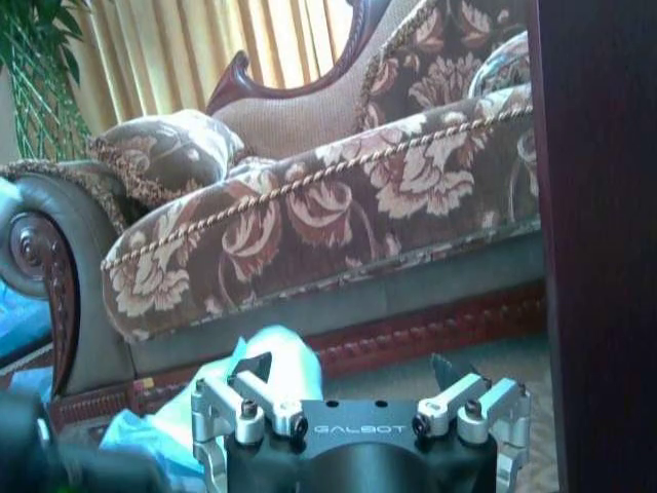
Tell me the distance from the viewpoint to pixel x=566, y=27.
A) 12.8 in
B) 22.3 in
A) 12.8 in
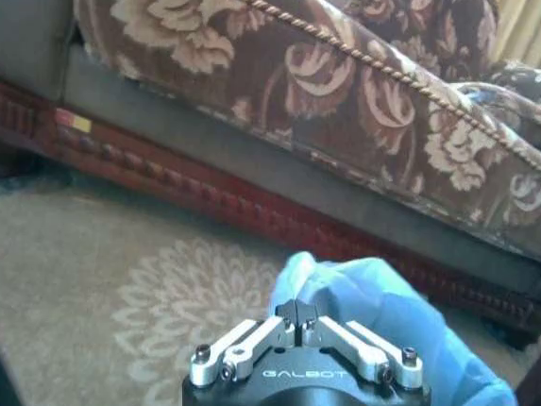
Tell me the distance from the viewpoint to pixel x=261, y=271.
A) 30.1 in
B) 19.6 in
A) 30.1 in
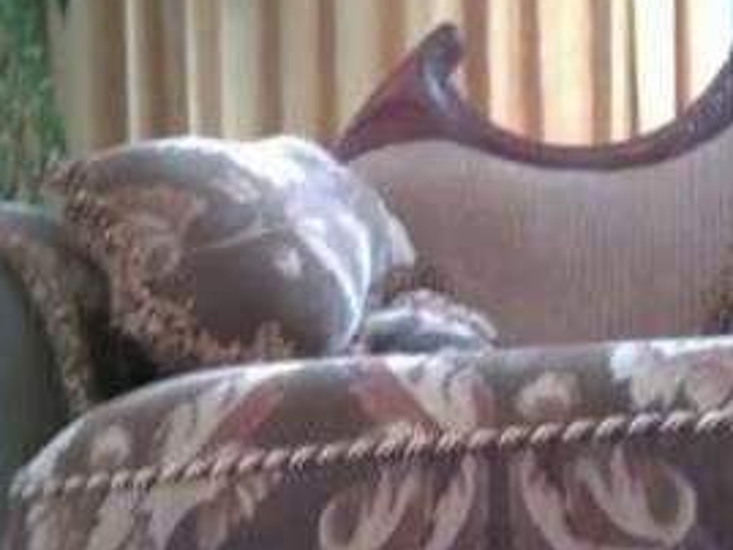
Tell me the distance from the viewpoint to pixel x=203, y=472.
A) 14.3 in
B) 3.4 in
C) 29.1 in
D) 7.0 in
C) 29.1 in
